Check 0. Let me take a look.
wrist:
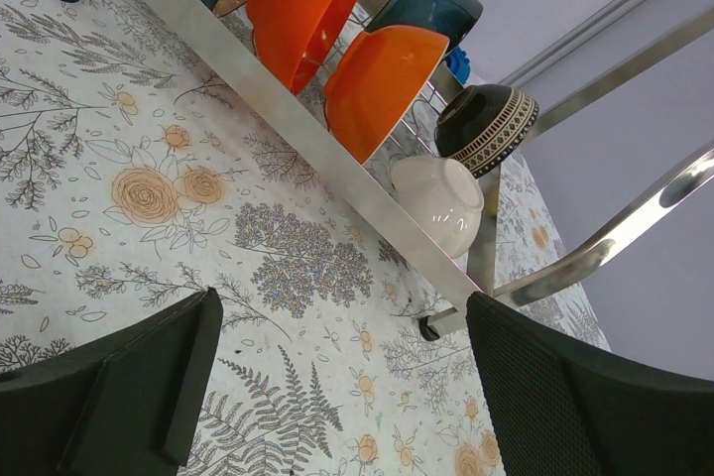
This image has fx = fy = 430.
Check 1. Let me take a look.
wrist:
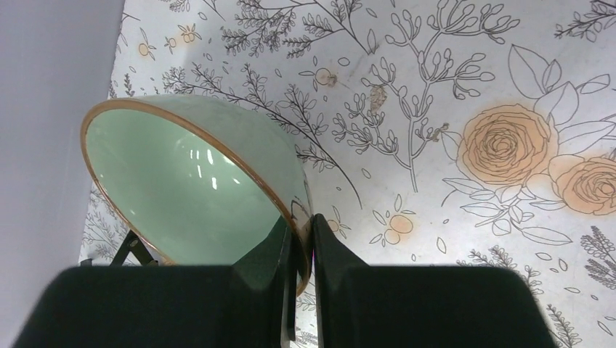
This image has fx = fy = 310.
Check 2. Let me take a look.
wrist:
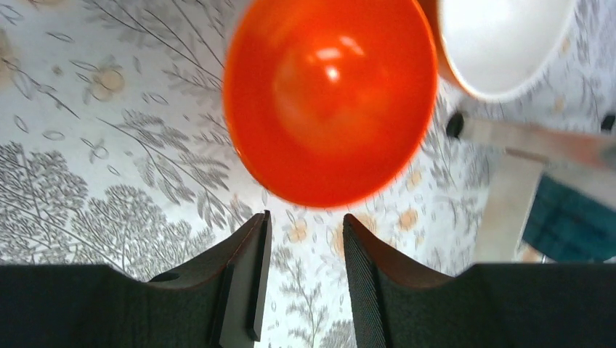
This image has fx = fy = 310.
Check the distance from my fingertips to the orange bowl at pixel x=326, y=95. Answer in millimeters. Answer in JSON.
{"value_mm": 67}
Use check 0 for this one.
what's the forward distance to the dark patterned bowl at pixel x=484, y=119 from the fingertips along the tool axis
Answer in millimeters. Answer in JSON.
{"value_mm": 272}
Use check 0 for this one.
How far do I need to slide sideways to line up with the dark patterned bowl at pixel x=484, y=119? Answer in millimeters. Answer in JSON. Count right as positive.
{"right_mm": 135}
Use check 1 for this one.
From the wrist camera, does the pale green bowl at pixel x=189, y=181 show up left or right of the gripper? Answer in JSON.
{"value": "left"}
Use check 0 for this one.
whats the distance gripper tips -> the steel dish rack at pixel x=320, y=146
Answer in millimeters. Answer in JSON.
{"value_mm": 162}
